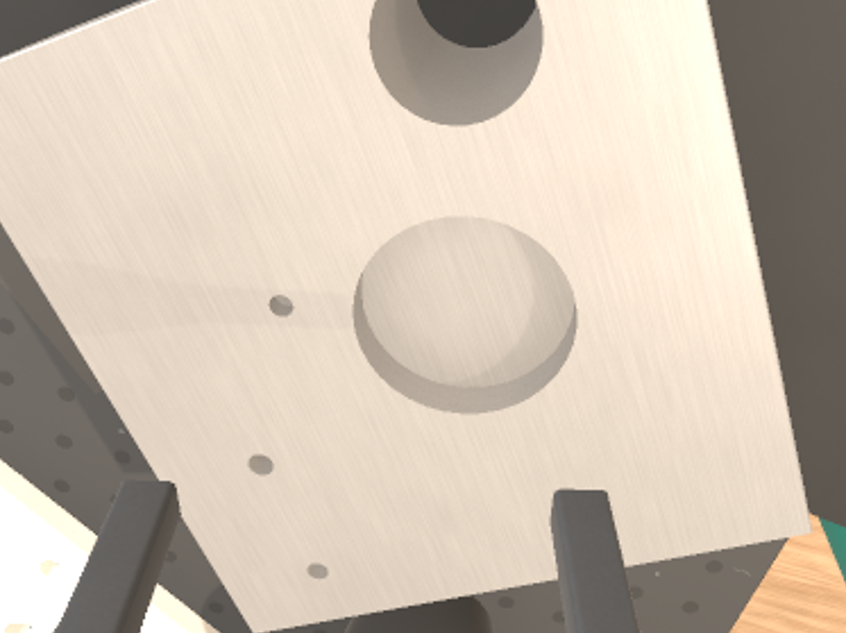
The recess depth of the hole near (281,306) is 6 mm.
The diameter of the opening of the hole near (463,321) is 54 mm.
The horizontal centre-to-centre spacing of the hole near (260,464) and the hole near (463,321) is 72 mm.
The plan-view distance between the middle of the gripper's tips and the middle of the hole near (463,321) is 13 mm.
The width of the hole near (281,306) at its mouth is 6 mm.
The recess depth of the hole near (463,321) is 12 mm.
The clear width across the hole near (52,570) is 11 mm.
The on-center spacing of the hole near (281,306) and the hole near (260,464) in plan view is 50 mm.
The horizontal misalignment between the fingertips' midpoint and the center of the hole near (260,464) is 62 mm.
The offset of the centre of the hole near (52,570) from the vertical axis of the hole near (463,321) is 242 mm.
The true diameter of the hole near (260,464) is 7 mm.
